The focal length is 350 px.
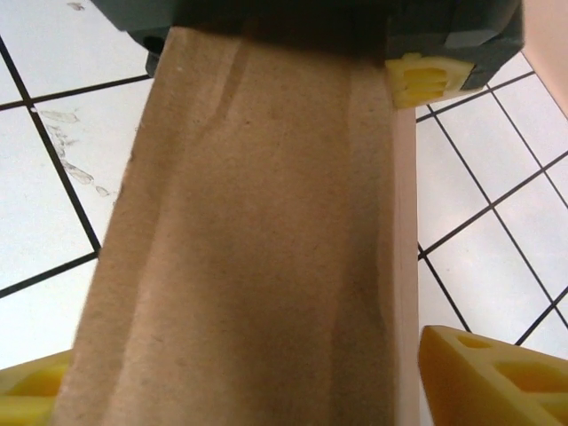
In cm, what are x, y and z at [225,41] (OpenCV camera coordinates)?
(-1.1, -3.2, 6.4)

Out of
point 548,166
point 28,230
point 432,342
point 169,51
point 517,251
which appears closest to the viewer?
point 169,51

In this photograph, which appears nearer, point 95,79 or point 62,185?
point 62,185

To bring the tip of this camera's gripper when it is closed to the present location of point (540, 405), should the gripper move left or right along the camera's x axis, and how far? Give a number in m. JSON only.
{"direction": "right", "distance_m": 0.039}

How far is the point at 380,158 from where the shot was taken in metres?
0.065

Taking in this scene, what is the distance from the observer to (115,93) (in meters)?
0.220

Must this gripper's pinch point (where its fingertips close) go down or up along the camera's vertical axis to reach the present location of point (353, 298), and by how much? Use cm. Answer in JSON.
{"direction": "up", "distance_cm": 2.1}

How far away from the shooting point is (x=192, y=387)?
0.049 m

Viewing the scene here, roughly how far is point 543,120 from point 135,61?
422 millimetres

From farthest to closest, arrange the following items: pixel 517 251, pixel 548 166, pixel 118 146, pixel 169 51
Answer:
pixel 548 166 → pixel 517 251 → pixel 118 146 → pixel 169 51

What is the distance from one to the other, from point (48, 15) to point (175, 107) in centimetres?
23.6

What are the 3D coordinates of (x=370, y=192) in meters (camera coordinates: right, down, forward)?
(0.015, -0.004, 0.063)

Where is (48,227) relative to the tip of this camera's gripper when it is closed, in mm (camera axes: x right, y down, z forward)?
(-127, -29, 91)

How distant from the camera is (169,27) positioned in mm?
64

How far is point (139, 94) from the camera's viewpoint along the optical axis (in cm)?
22.6

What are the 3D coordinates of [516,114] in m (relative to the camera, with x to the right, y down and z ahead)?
(0.251, -0.111, 0.375)

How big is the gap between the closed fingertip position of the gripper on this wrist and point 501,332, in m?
0.254

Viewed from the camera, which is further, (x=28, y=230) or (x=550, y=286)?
(x=550, y=286)

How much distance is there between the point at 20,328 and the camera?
6.54 inches

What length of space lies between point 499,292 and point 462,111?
0.575ft

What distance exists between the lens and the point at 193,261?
0.176 ft

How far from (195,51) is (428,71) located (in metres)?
0.048

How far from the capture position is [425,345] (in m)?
0.088

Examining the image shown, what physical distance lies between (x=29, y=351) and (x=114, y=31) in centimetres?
20.2

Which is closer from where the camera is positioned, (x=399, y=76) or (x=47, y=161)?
(x=399, y=76)

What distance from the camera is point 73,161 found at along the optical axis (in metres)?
0.199

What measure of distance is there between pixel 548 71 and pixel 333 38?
498mm
